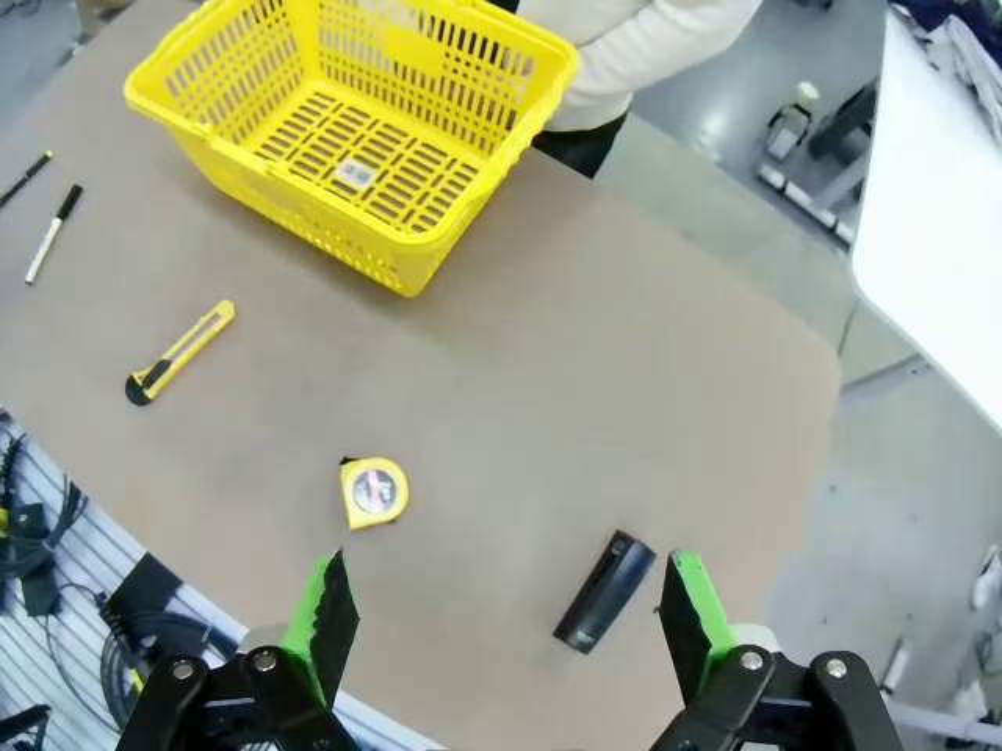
- If a card slides sideways across the lens and the marker near 71,199 is still visible after the yellow tape measure near 373,484 is hidden, which side did the card come from, left or right?
= right
- If the marker near 71,199 were slid sideways to the nearer side edge of the photo, which edge would it reach, left or right?
= left
- If you spun the picture half a turn, which of the yellow tape measure near 373,484 or the marker near 71,199 would sit higher in the frame?
= the yellow tape measure
